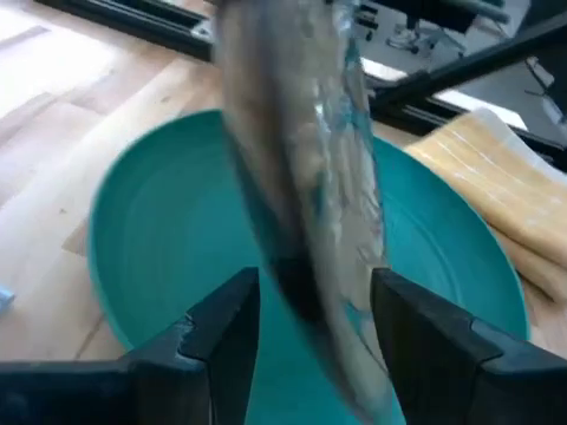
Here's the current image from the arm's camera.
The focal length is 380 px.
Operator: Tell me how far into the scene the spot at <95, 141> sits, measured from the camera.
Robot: approximately 28.2 centimeters
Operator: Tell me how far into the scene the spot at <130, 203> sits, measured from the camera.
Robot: approximately 21.6 centimeters
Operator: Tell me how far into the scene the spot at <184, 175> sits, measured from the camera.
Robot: approximately 25.0 centimeters
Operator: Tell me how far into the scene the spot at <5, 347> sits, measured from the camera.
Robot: approximately 16.9 centimeters
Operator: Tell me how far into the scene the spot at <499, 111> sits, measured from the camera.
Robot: approximately 53.4 centimeters
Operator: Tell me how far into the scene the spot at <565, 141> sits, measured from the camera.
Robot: approximately 42.9 centimeters
